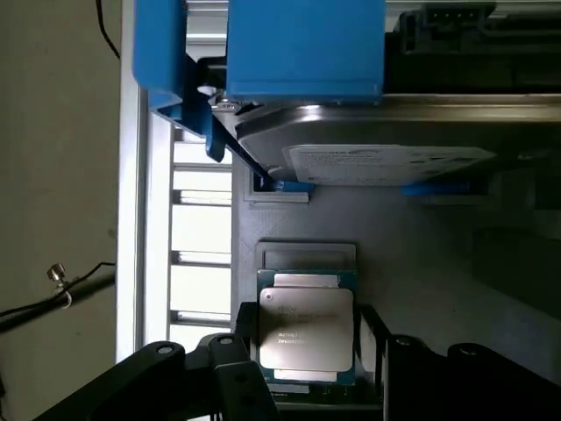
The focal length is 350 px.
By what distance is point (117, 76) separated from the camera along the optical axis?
3.577 ft

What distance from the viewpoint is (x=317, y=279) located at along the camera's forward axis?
0.150 meters

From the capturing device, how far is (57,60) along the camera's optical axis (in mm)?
1113

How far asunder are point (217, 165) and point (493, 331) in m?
0.194

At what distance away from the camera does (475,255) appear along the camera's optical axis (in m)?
0.197

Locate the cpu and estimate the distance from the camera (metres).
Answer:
[307, 326], 0.143 metres

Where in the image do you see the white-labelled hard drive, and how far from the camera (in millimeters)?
[385, 149], 92 millimeters

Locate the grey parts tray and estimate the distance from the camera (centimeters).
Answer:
[437, 263], 20.3 centimeters

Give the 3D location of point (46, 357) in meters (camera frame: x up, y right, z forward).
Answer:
(-0.476, -0.775, 1.134)

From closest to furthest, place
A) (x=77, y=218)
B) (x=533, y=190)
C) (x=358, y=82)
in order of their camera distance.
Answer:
(x=358, y=82) → (x=533, y=190) → (x=77, y=218)

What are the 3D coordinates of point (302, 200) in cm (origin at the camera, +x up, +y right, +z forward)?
(0.7, 1.1, 17.1)

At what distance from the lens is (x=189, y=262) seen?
0.740 feet

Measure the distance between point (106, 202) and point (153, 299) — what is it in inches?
39.19

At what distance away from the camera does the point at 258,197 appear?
0.174m

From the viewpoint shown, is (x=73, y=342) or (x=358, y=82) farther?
(x=73, y=342)

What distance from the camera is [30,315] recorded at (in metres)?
0.337

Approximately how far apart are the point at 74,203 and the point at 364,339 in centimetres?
120.8

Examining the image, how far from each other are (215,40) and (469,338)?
24.1cm

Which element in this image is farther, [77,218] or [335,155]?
[77,218]

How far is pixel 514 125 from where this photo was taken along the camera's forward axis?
6.5 centimetres
